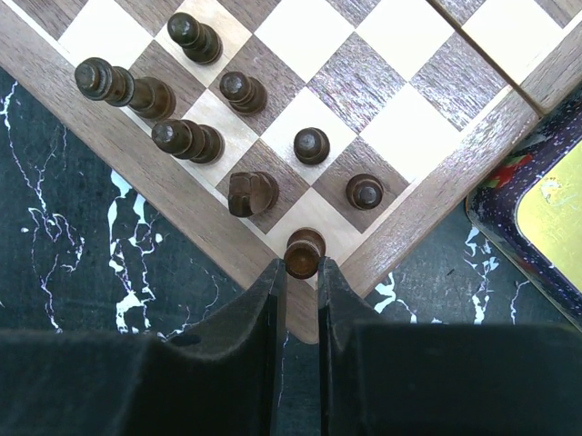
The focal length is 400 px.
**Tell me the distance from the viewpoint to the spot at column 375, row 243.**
about 6.7 inches

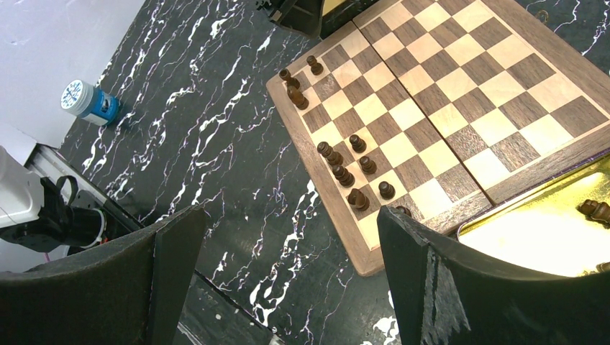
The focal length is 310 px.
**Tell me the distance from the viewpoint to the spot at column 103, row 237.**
about 19.6 inches

